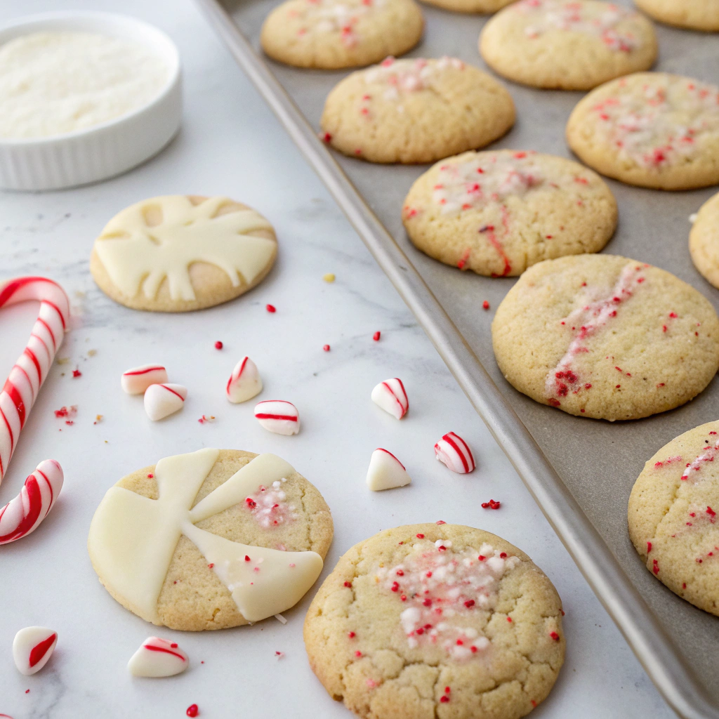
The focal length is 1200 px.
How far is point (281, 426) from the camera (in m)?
0.372
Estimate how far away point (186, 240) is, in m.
0.425
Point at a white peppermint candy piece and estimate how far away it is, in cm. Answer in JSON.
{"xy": [157, 658], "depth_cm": 31.1}
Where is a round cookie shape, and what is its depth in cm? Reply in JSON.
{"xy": [210, 539], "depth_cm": 33.2}
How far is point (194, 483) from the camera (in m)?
0.346
